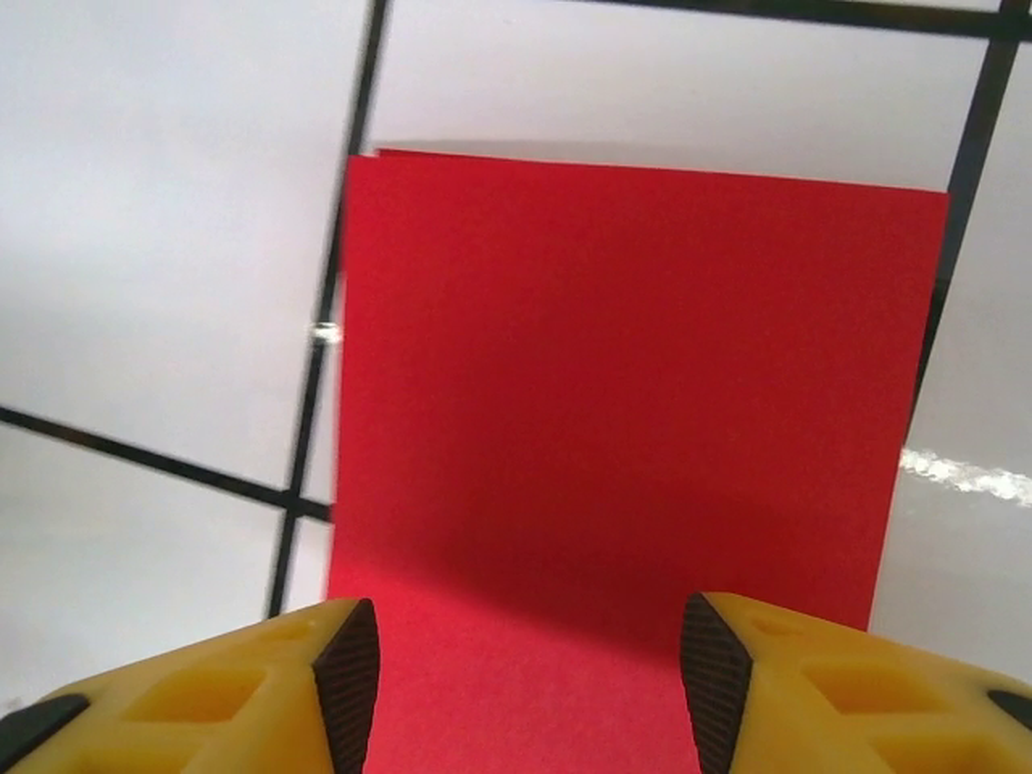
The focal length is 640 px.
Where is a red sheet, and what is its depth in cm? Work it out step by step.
Location: (629, 382)
Endpoints: (340, 461), (890, 486)
Apparent size = sqrt((890 - 340)^2 + (486 - 461)^2) = 551 px
True size ≈ 9.5 cm
Distance = focal length * true size / apparent size = 640 * 9.5 / 551 = 11.0 cm
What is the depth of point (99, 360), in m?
0.134
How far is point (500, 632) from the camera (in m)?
0.116
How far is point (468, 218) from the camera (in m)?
0.112
